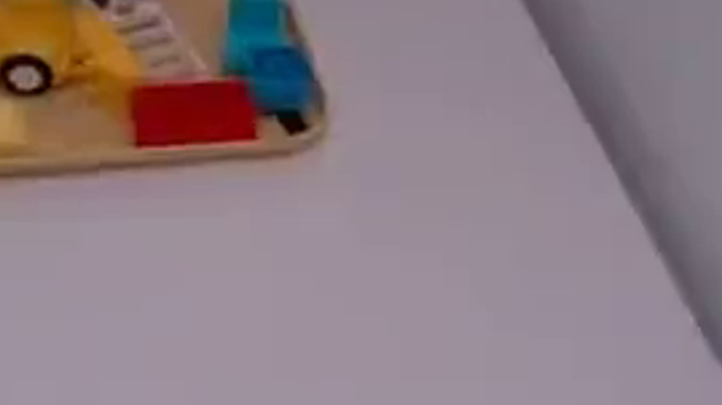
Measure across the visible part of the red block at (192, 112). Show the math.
Actual span ≈ 6.4 cm
Edges: (133, 116), (253, 109)
Span in the image = √((253 − 133)² + (116 − 109)²) = 120 px
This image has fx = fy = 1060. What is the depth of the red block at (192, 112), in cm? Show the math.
Distance from the camera = focal length × actual span ÷ span in the image = 1060 × 6.4 ÷ 120 = 56.5 cm
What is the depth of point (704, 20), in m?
0.535
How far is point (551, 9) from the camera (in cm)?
67.8
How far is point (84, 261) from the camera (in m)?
0.512
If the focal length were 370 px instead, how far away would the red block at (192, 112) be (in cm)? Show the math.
Distance from the camera = focal length × actual span ÷ span in the image = 370 × 6.4 ÷ 120 = 19.7 cm
